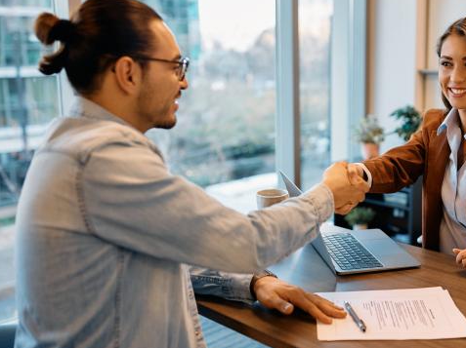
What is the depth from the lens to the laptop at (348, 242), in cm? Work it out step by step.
Edges: (285, 187), (419, 266)
Real size across the view: about 41.7 cm
Size in pixels = sqrt((419 - 285)^2 + (266 - 187)^2) = 156 px
Focal length: about 590 px
Depth = focal length * real size / size in pixels = 590 * 41.7 / 156 = 157.7 cm
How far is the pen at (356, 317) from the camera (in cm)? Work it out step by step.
Edges: (344, 302), (366, 331)
Real size across the view: about 7.4 cm
Size in pixels = sqrt((366 - 344)^2 + (331 - 302)^2) = 36 px
Depth = focal length * real size / size in pixels = 590 * 7.4 / 36 = 121.3 cm
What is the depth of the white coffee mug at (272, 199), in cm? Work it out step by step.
Edges: (256, 201), (287, 193)
Real size across the view: about 8.8 cm
Size in pixels = sqrt((287 - 256)^2 + (201 - 193)^2) = 32 px
Depth = focal length * real size / size in pixels = 590 * 8.8 / 32 = 162.2 cm
